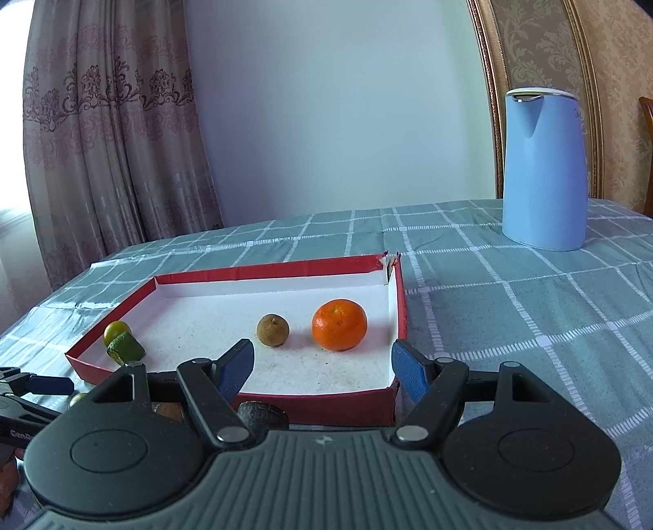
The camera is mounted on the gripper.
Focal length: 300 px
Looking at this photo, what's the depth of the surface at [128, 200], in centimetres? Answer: 95.6 centimetres
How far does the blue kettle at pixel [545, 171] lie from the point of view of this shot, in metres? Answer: 0.317 metres
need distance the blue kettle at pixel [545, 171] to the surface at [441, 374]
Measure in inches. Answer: 15.4 inches
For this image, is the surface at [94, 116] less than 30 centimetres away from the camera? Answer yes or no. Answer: No
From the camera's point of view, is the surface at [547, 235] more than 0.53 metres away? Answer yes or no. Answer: No
